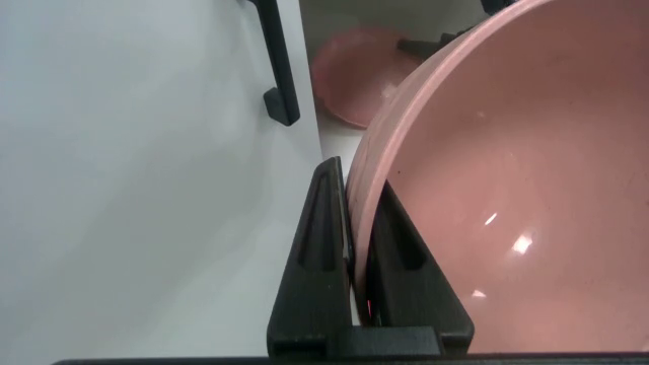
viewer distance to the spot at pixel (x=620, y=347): 13.3 centimetres
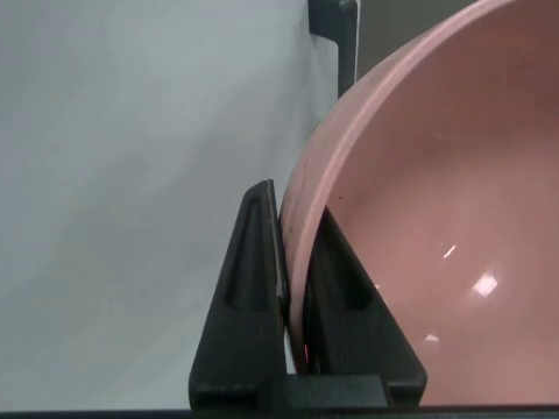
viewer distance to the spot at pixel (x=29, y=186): 13.0 centimetres
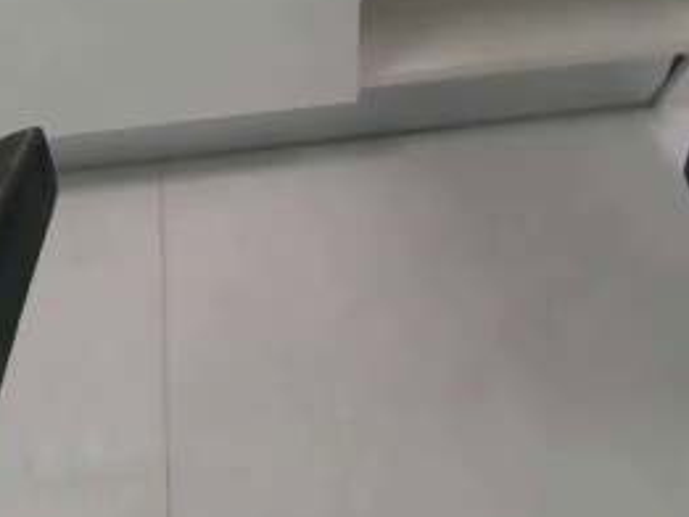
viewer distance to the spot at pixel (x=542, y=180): 93.9 centimetres
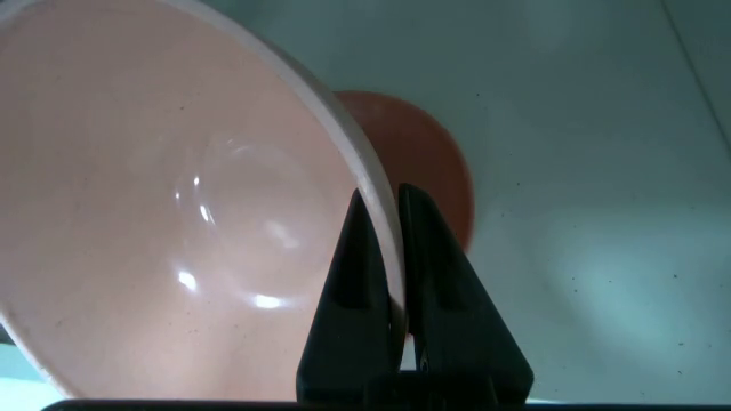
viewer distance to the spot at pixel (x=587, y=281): 16.5 centimetres
